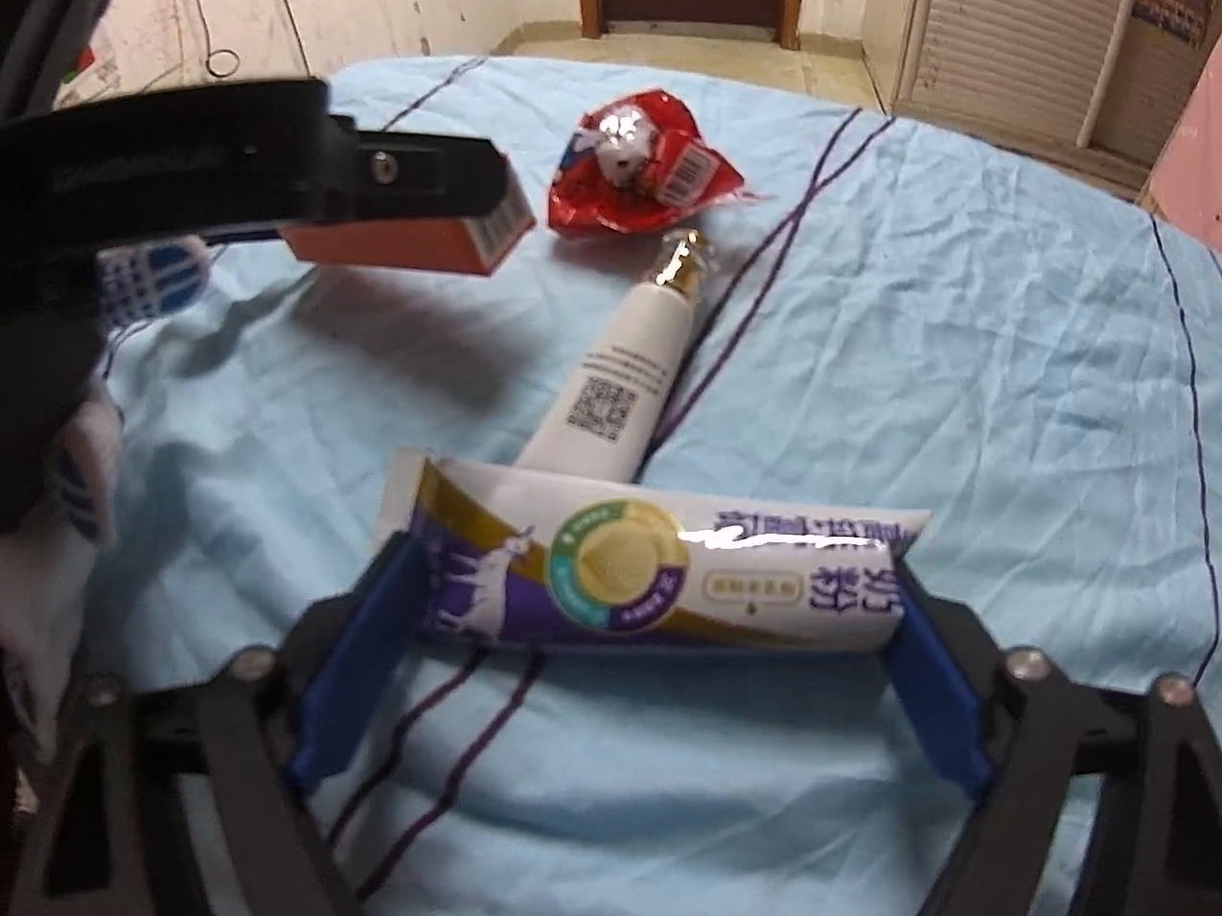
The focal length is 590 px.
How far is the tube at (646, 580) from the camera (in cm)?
10.9
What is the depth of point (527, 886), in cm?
7.9
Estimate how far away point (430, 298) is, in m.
0.174
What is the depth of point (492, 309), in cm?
17.0
